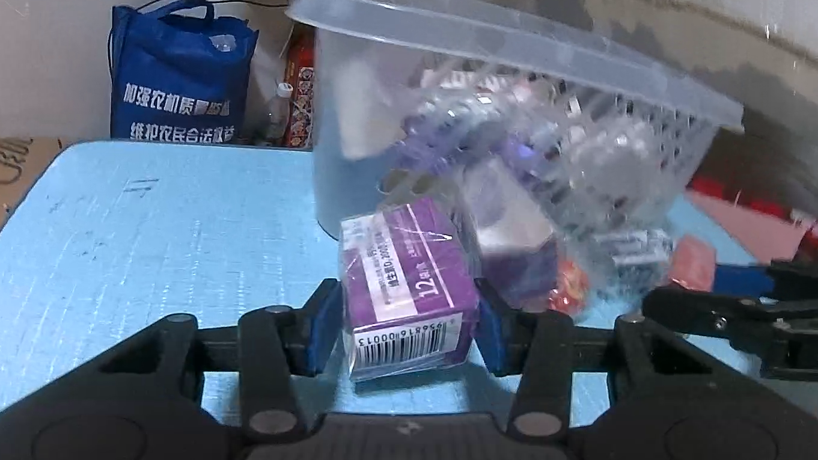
Q: If the robot picked up the blue shopping bag @ x=180, y=79 and carried it over to the purple box @ x=407, y=290, would it move up or down in the image?
A: down
Q: Hey, can you tell me if the purple box @ x=407, y=290 is narrower than 2 centimetres?
A: no
Q: For the purple box @ x=407, y=290 to end up at the blue shopping bag @ x=180, y=79, does it shift right or left?
A: left
Q: Using the blue shopping bag @ x=180, y=79 as the baseline, is the purple box @ x=407, y=290 farther from the camera or closer to it?
A: closer
